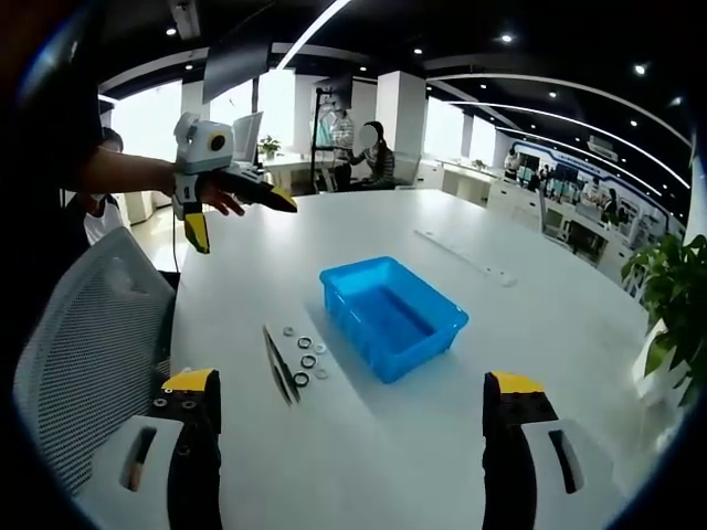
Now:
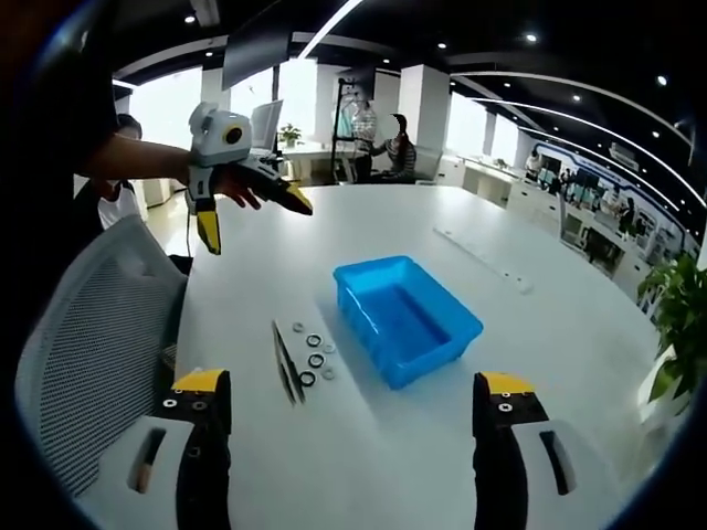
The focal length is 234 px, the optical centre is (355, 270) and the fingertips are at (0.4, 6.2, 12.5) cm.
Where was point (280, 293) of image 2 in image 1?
[268, 299]
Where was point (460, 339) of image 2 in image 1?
[446, 330]
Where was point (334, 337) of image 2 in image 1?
[324, 338]
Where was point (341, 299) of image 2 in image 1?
[329, 302]
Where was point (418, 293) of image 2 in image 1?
[403, 292]
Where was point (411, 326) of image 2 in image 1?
[398, 323]
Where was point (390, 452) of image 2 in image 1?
[387, 444]
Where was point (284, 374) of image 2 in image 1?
[278, 375]
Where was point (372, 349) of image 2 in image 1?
[362, 347]
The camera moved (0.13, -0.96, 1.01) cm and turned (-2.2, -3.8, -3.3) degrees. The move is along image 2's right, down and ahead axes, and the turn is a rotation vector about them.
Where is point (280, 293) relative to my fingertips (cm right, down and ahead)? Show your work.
Same point in image 1: (268, 299)
Lens distortion: small
Without the rotation = (268, 299) rotated by (2.2, 3.8, 3.3) degrees = (284, 285)
Disparity in y = 285 - 293 = -8 px, too small to triangulate
Depth by eye ≈ 33.5 cm
Right of the camera ≈ -11.2 cm
Down from the camera ≈ 3.4 cm
From the fingertips = (right, down, depth) - fingertips = (-11.2, 3.4, 33.5) - (0.4, 6.2, 12.5) = (-11.6, -2.8, 21.0) cm
Between the fingers? no
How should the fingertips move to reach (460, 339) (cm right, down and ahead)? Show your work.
Same point in image 1: (446, 330)
Lens distortion: too large to triangulate
Depth by eye ≈ 21.5 cm
Right of the camera ≈ 10.7 cm
Down from the camera ≈ 7.1 cm
From the fingertips = (right, down, depth) - fingertips = (10.7, 7.1, 21.5) - (0.4, 6.2, 12.5) = (10.3, 0.9, 9.0) cm
Between the fingers? no
